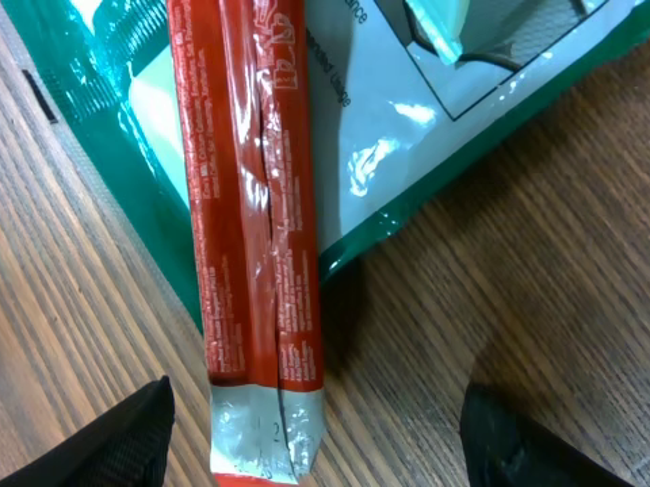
Find: distance between gripper tips and the green packet. Reply in plain English.
The gap is 0.063 m.
